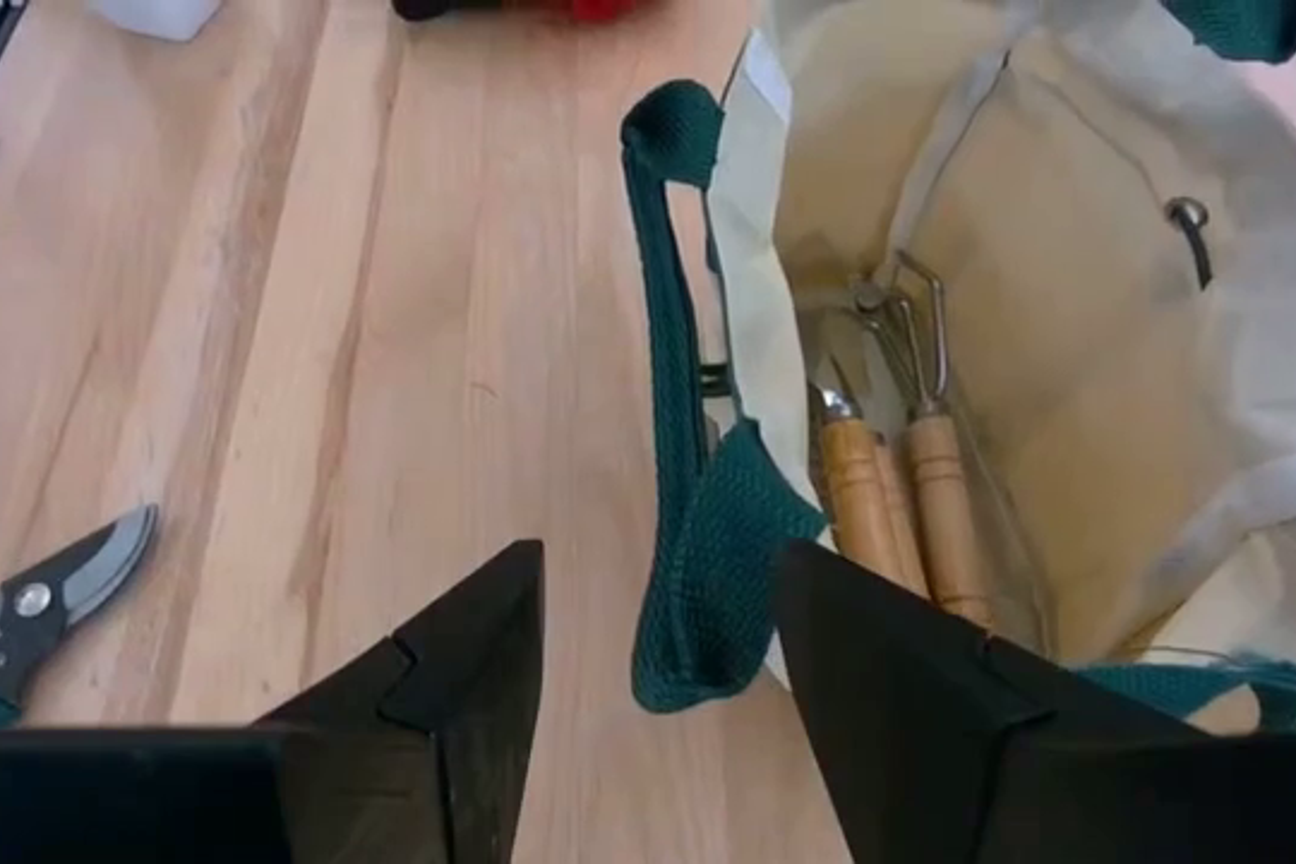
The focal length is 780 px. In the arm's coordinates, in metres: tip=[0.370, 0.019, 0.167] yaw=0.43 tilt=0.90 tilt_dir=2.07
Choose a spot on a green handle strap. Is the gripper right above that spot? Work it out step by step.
Green handle strap: pixel (730, 505)
Spot straight below the gripper: (658, 641)
Gap right in the picture ≈ 0.014 m
Gap up in the picture ≈ 0.021 m
Picture right, in the arm's axes = (cos(yaw), sin(yaw)) = (cos(0.43), sin(0.43)) = (0.909, 0.417)
Picture up, in the arm's axes = (-sin(yaw), cos(yaw)) = (-0.417, 0.909)
Move = gap right * picture right + gap up * picture up = 0.014 * (0.909, 0.417) + 0.021 * (-0.417, 0.909) = (0.004, 0.025) m
New position = tip + move = (0.370, 0.019) + (0.004, 0.025) = (0.374, 0.044) m
Length of the move = sqrt(0.004^2 + 0.025^2) = 0.025 m
Lined up (within 0.02 m)? 0.025 >= 0.02, so no
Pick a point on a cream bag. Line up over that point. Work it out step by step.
Cream bag: pixel (992, 135)
Spot straight below the gripper: (658, 641)
Gap right in the picture ≈ 0.114 m
Gap up in the picture ≈ 0.169 m
Picture right, in the arm's axes = (cos(yaw), sin(yaw)) = (cos(0.43), sin(0.43)) = (0.909, 0.417)
Picture up, in the arm's axes = (-sin(yaw), cos(yaw)) = (-0.417, 0.909)
Move = gap right * picture right + gap up * picture up = 0.114 * (0.909, 0.417) + 0.169 * (-0.417, 0.909) = (0.033, 0.201) m
New position = tip + move = (0.370, 0.019) + (0.033, 0.201) = (0.403, 0.220) m
Length of the move = sqrt(0.033^2 + 0.201^2) = 0.204 m
Lined up before moving (within 0.02 m)? 0.204 >= 0.02, so no
